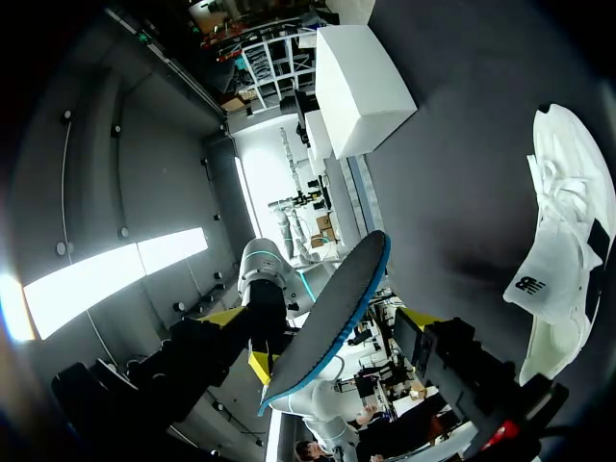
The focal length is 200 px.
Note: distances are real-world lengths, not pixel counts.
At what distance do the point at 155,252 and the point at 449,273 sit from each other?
1999 mm

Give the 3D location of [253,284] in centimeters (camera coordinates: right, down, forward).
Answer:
(-12.0, 8.3, 33.2)

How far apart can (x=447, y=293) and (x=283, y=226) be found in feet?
4.580

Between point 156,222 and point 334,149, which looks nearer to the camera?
point 334,149

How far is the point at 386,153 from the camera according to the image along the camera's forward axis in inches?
23.33

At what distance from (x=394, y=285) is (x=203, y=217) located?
13.685 feet

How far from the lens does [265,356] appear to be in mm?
207

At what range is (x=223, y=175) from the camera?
14.530ft

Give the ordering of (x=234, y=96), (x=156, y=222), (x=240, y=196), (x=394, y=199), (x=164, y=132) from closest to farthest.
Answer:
(x=394, y=199) → (x=156, y=222) → (x=164, y=132) → (x=234, y=96) → (x=240, y=196)

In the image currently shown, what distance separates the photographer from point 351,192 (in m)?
1.315

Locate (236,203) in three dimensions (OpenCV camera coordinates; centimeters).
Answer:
(-209.0, -80.8, 455.8)

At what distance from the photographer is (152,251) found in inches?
50.74

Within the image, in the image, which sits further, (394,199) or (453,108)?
(394,199)

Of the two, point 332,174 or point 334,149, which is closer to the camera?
point 334,149

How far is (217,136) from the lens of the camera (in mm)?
4235

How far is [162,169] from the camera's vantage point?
2565 millimetres

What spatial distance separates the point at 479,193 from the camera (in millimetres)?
262

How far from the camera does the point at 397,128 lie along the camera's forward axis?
1.505 feet

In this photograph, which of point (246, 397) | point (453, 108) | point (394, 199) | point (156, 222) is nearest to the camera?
point (453, 108)

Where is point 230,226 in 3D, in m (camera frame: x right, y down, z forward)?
(-2.264, -0.251, 4.626)

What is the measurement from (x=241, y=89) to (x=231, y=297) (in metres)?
3.945

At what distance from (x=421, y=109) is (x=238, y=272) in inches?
190.46

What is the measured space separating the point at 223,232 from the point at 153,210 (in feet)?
7.687
